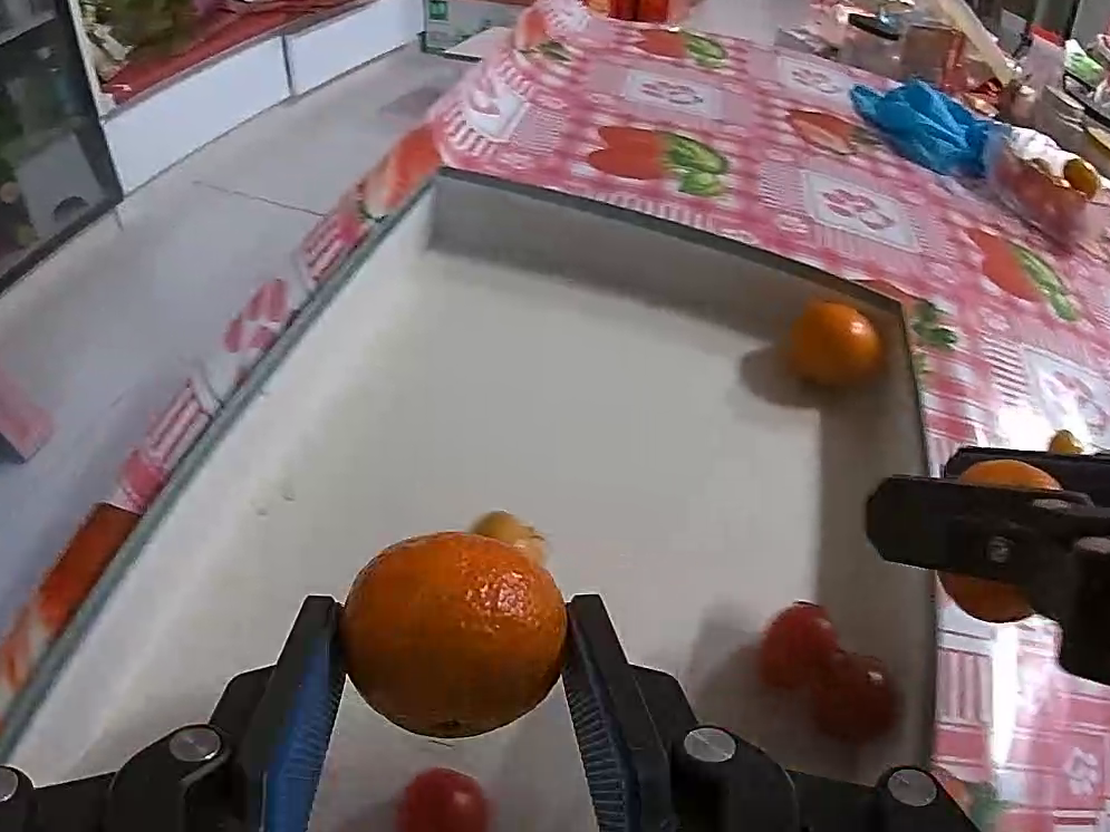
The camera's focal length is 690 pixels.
Input: If you guide a person sharing the camera's view toward the blue plastic bag at pixel (926, 124) by clock directions, with 12 straight ahead, is it closer to 3 o'clock or 9 o'clock?
Output: 3 o'clock
Input: In a per-half count of items, which half's total, left or right, does the blue plastic bag at pixel (926, 124) not add to?
Output: left
